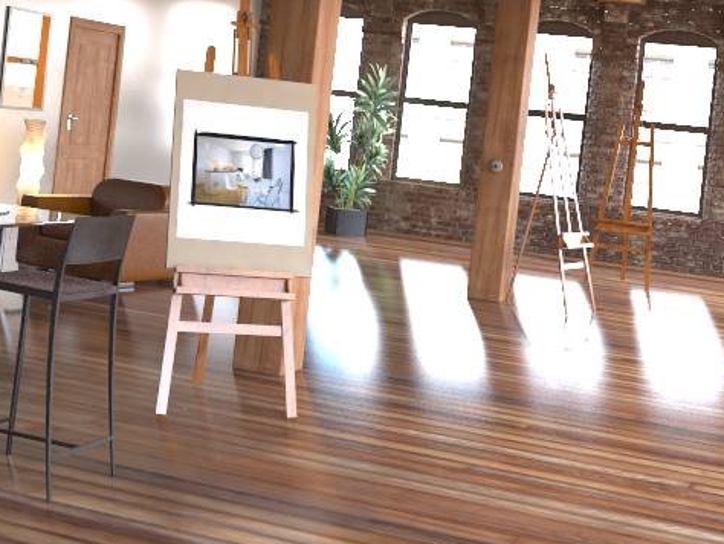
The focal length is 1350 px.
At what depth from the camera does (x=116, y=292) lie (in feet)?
16.7

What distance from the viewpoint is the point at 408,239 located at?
1666 centimetres

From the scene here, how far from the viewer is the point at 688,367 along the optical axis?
9.11 metres

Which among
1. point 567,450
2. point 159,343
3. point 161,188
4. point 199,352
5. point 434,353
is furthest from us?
point 161,188

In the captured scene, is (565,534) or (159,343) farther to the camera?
(159,343)

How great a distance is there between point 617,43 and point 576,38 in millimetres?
599

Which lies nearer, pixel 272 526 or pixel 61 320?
pixel 272 526

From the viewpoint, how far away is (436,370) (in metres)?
8.02

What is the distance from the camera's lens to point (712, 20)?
600 inches

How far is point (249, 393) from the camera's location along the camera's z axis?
6.86 metres

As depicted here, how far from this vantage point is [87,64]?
13.8 metres

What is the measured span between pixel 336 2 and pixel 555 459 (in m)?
2.77

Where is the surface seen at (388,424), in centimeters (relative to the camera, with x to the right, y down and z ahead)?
(13, 71, 651)

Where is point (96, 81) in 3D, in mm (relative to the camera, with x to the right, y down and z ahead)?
(-2761, -1981, 14048)

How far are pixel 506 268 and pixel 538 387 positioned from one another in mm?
3757

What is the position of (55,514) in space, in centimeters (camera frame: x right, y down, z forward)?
(-102, 80, 466)

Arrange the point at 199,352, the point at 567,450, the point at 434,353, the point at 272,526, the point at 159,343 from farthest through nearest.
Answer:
the point at 434,353 → the point at 159,343 → the point at 199,352 → the point at 567,450 → the point at 272,526

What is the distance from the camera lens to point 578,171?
53.0ft

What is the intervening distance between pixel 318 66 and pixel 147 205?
3645 mm

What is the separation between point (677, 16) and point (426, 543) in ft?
38.8

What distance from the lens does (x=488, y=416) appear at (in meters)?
6.91

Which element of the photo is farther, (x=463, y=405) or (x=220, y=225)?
(x=463, y=405)

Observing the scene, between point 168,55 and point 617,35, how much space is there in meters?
5.21
